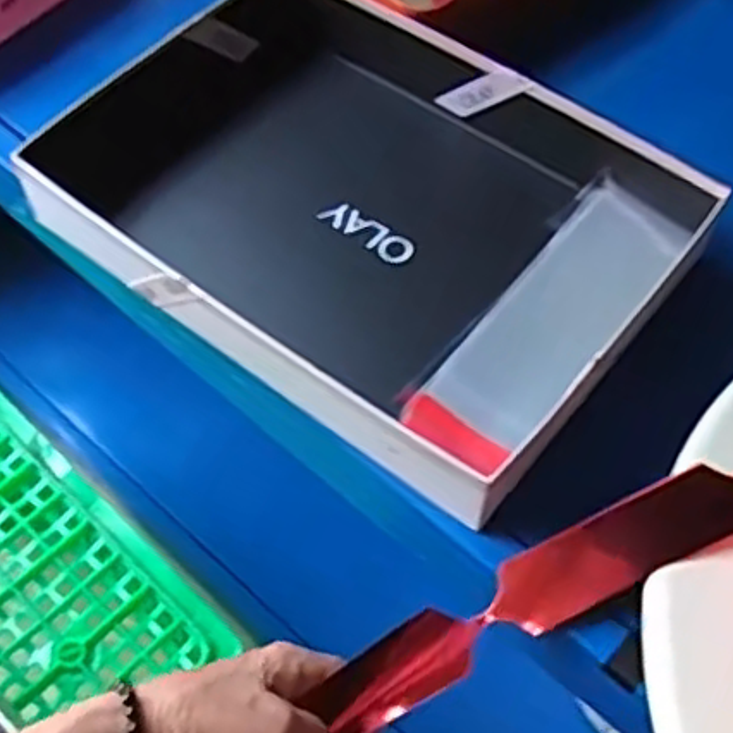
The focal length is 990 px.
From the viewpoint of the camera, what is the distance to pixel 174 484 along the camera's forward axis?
1145mm

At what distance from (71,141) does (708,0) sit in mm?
425

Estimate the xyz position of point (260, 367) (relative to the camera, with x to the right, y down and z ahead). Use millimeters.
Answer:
(-52, 1, 488)

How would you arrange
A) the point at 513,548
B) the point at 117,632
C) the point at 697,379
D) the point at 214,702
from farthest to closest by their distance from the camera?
1. the point at 117,632
2. the point at 697,379
3. the point at 513,548
4. the point at 214,702

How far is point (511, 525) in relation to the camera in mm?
455

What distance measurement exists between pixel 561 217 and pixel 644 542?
200mm

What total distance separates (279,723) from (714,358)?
0.28 m

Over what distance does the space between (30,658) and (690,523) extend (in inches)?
18.17

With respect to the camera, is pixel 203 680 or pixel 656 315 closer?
pixel 203 680

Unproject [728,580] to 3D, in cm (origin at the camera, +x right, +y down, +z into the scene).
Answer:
(15.5, 9.2, 41.9)

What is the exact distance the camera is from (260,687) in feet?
1.38

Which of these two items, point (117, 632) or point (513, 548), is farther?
point (117, 632)

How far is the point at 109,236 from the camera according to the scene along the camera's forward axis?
52.5 centimetres

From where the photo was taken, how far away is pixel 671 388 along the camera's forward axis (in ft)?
1.65

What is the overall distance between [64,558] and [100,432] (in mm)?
574

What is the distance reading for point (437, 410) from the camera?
47.7 centimetres

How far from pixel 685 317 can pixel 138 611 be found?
416mm

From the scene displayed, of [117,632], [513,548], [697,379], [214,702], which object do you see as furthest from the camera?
[117,632]

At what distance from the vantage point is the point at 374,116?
61.1 centimetres

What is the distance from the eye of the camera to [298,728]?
43.0 centimetres

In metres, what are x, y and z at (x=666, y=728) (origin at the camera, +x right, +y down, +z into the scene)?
(0.121, 0.146, 0.392)

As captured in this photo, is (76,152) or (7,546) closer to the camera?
(76,152)

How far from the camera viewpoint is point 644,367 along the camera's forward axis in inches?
19.96
